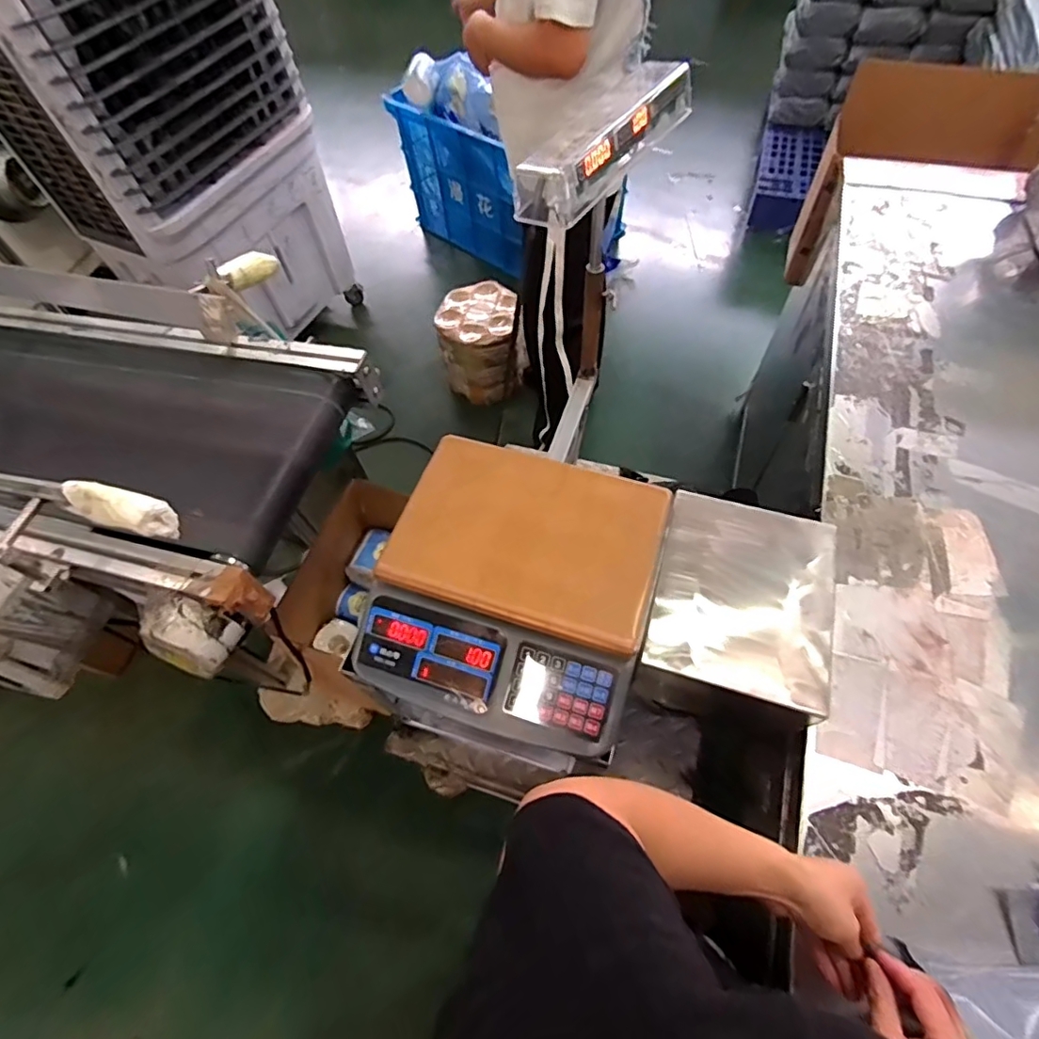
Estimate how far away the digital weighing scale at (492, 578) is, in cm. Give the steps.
Opposite edges: (544, 455), (476, 732)
Real size ≈ 33.6 cm
Apparent size = √((544 - 476)² + (732 - 455)²) = 285 px
Focal length ≈ 560 px
Depth = focal length × real size / apparent size = 560 × 33.6 / 285 = 66.0 cm
